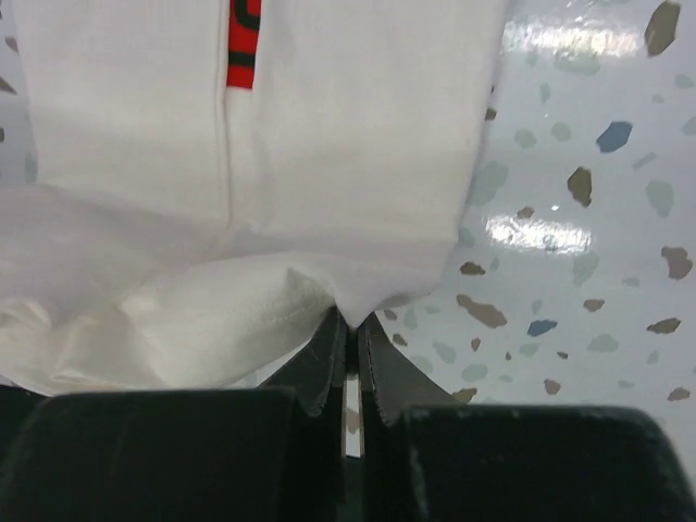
1. Distance of the surface at x=459, y=348 from camera < 50 centimetres?
yes
2. Report the depth value at the surface at x=352, y=164. [centimetres] Round it. Write numbers in words.
twenty-two centimetres
3. Please determine how far apart the surface at x=459, y=348 and the surface at x=274, y=75 are. [centimetres] Round it. Write numbers in words.
eighteen centimetres
4. I'm wondering how far the surface at x=352, y=164 is from the surface at x=500, y=427. [centimetres] Round it. Write numbers in words.
twenty centimetres
